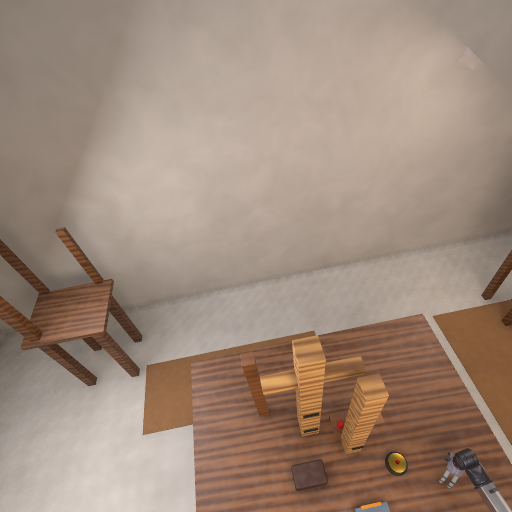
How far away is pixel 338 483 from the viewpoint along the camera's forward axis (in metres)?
1.735

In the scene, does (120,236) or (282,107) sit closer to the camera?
(282,107)

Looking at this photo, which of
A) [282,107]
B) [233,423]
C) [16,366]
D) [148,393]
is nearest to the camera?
[233,423]

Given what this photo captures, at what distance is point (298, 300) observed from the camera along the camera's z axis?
11.179ft

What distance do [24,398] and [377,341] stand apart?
3.111 m

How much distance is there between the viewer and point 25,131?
2112 millimetres

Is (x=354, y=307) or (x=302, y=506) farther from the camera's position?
(x=354, y=307)

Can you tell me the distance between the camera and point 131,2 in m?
1.737

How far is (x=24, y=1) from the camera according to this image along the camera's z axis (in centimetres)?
166.6

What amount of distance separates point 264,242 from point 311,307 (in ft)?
2.655

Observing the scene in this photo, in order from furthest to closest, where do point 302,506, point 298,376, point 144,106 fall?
1. point 144,106
2. point 302,506
3. point 298,376

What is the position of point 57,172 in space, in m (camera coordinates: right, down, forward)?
(-1.389, -0.584, 2.344)

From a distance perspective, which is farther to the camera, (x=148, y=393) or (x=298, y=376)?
(x=148, y=393)

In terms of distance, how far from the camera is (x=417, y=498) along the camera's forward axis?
165.8cm

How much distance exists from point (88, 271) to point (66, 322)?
0.404m

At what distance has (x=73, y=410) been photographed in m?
2.919

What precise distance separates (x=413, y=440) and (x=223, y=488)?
105.6cm

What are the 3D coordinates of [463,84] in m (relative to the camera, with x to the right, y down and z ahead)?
(1.463, -1.209, 2.362)

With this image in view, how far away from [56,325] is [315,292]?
2308mm

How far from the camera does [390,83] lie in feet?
7.450

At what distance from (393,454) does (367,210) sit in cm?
201.4

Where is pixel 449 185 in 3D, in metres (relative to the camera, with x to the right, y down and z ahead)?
(1.760, -0.641, 3.046)

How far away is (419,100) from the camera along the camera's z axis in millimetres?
2395
